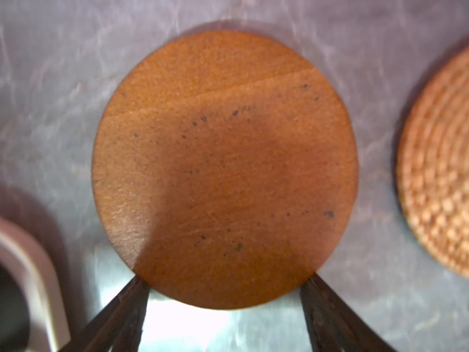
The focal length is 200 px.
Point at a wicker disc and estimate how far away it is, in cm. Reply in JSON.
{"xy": [455, 170], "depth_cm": 8.8}
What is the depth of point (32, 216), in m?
0.095
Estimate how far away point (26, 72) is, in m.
0.088
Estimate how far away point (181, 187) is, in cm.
7.7
